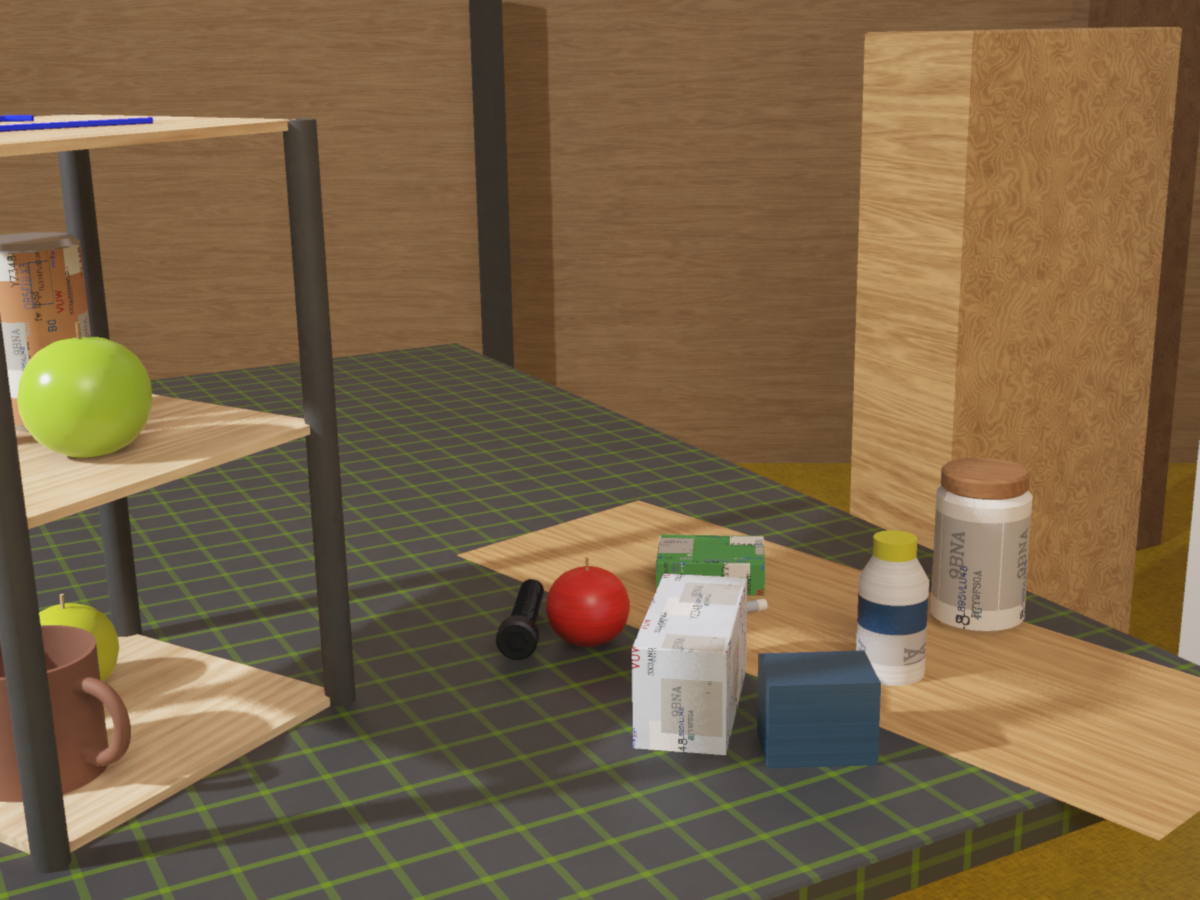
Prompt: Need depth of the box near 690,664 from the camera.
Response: approximately 924 millimeters

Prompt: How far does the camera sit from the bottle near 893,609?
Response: approximately 1017 millimeters

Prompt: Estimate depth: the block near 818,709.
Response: approximately 910 millimeters

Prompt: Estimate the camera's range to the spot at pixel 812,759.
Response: approximately 920 millimeters

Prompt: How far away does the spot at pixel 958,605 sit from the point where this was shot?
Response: approximately 1111 millimeters

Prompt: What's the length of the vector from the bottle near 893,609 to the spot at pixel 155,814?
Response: approximately 501 millimeters

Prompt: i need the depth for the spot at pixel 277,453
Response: approximately 1636 millimeters

